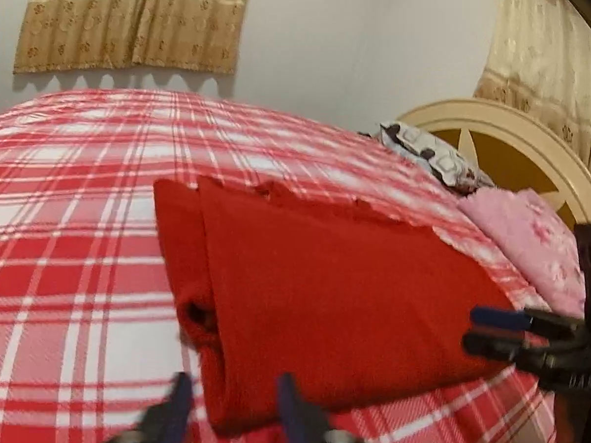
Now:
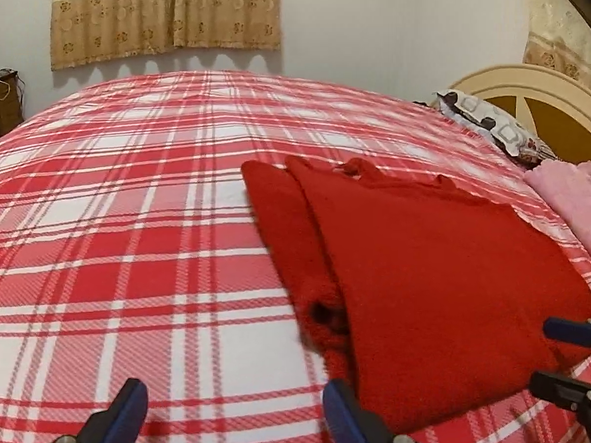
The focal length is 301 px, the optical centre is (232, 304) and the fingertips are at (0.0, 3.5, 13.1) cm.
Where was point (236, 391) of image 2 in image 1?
[116, 378]
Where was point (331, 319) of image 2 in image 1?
[205, 319]
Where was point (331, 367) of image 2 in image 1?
[204, 362]
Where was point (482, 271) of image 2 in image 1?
[381, 284]
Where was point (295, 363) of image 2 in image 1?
[173, 357]
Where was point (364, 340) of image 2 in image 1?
[233, 338]
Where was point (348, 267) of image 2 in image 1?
[227, 275]
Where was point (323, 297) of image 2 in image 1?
[197, 299]
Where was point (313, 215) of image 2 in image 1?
[204, 229]
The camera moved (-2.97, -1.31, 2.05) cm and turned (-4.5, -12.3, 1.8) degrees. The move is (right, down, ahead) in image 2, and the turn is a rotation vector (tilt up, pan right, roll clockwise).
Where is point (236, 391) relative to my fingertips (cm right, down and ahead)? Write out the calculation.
In image 1: (116, 378)
Lens distortion: too large to triangulate
Depth by eye ≈ 14.2 cm
Right of the camera = (x - centre x) * depth / focal length = (236 - 232) * 14.2 / 301 = 0.2 cm
Down from the camera = (y - centre y) * depth / focal length = (391 - 304) * 14.2 / 301 = 4.1 cm
From the fingertips = (right, down, depth) - fingertips = (0.2, 4.1, 14.2) - (0.0, 3.5, 13.1) = (0.2, 0.6, 1.1) cm
If I closed now, would that point be between the fingertips? maybe
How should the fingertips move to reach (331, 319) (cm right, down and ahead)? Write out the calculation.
In image 1: (205, 319)
Lens distortion: small
Corrected for the turn = (205, 319) rotated by (4.5, 12.3, -1.8) degrees = (270, 295)
Shift in x = 270 - 331 = -61 px
Pixels from centre = 270 - 232 = 38 px
Depth = (focal length * move right - pixels from centre * move ahead) / shift = (301 * (-2.97) - 38 * 2.05) / (-61) = (-893.97 - 77.9) / (-61) = -971.87 / (-61) = 15.9 cm
Right of the camera ≈ 5.4 cm
Down from the camera ≈ 0.8 cm
From the fingertips = (right, down, depth) - fingertips = (5.4, 0.8, 15.9) - (0.0, 3.5, 13.1) = (5.4, -2.7, 2.8) cm
If I closed now, would that point be between the fingertips? no
